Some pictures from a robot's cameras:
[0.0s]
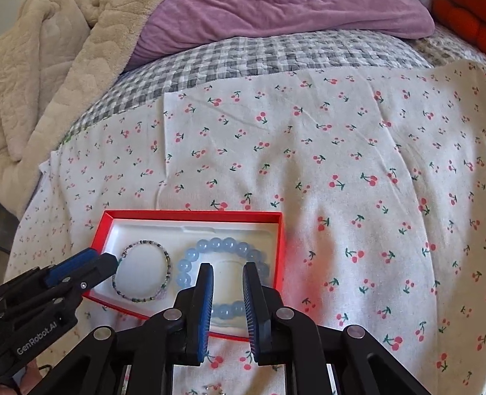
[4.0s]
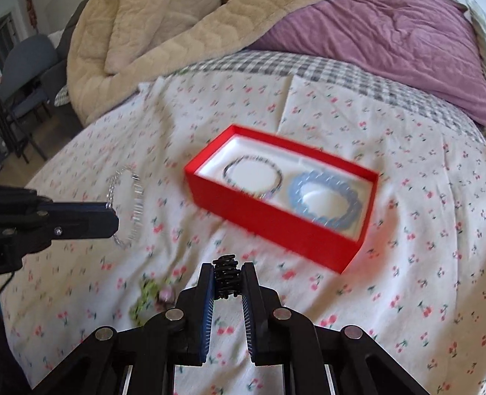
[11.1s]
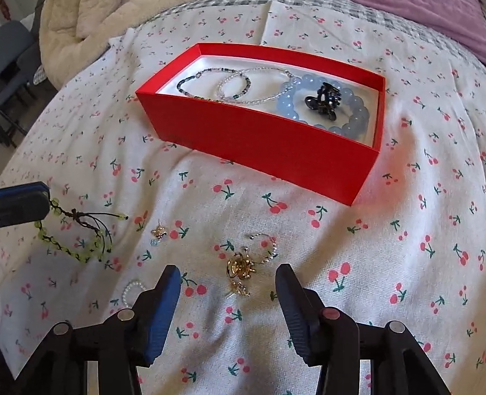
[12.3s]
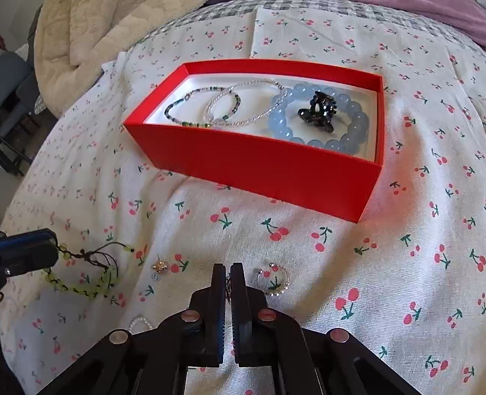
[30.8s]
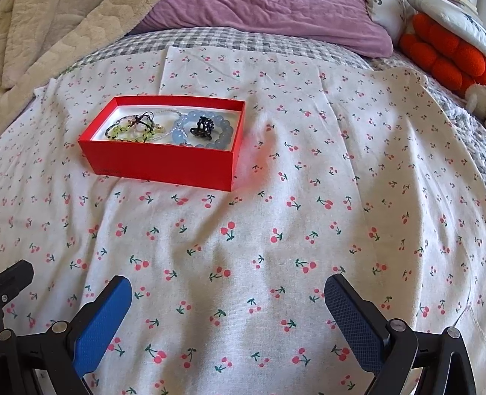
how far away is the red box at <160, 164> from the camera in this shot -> The red box at <160, 164> appears at a camera distance of 22.3 centimeters.
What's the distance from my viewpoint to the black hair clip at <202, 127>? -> The camera is separated from the black hair clip at <202, 127> by 23.6 centimeters.
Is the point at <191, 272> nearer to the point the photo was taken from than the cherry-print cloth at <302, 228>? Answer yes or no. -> Yes
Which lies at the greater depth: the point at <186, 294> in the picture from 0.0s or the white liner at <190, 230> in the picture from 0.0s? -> In terms of distance to the camera, between the point at <186, 294> in the picture from 0.0s and the white liner at <190, 230> in the picture from 0.0s the larger belongs to the white liner at <190, 230> in the picture from 0.0s.
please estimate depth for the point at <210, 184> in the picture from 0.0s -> The point at <210, 184> in the picture from 0.0s is at a depth of 24.7 centimeters.
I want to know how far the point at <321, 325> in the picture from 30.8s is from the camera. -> The depth at the point at <321, 325> in the picture from 30.8s is 16.1 centimeters.
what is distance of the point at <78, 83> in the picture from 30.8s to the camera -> From where the picture was taken, the point at <78, 83> in the picture from 30.8s is about 35.9 centimeters away.
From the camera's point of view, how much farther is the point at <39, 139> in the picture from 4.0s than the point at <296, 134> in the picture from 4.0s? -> The camera's distance to the point at <39, 139> in the picture from 4.0s is greater than its distance to the point at <296, 134> in the picture from 4.0s by 110.5 centimeters.
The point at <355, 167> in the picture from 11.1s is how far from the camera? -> The estimated depth of the point at <355, 167> in the picture from 11.1s from the camera is 11.8 centimeters.
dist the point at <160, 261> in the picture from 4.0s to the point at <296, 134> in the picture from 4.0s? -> The vector from the point at <160, 261> in the picture from 4.0s to the point at <296, 134> in the picture from 4.0s has a length of 25.1 centimeters.
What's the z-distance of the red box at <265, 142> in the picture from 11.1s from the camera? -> The distance between the camera and the red box at <265, 142> in the picture from 11.1s comes out to 14.0 centimeters.
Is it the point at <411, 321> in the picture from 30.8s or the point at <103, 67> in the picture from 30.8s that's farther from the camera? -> Seen from the camera, of the point at <411, 321> in the picture from 30.8s and the point at <103, 67> in the picture from 30.8s the further one is the point at <103, 67> in the picture from 30.8s.
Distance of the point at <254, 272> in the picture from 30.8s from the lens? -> The distance between the lens and the point at <254, 272> in the picture from 30.8s is 18.9 centimeters.
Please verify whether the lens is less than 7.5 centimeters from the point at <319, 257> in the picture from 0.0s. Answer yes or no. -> No
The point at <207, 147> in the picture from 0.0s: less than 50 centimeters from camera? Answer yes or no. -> Yes
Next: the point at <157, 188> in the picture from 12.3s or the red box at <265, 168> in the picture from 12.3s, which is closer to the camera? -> When the point at <157, 188> in the picture from 12.3s and the red box at <265, 168> in the picture from 12.3s are compared by distance to the camera, the closer is the red box at <265, 168> in the picture from 12.3s.
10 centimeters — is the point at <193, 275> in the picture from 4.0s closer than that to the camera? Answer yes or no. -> No
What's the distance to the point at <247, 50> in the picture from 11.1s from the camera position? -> The depth of the point at <247, 50> in the picture from 11.1s is 18.0 centimeters.
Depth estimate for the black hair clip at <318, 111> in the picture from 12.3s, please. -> Measured from the camera, the black hair clip at <318, 111> in the picture from 12.3s is 13.4 centimeters away.
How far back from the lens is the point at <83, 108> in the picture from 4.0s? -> The point at <83, 108> in the picture from 4.0s lies at roughly 57.0 centimeters from the camera.
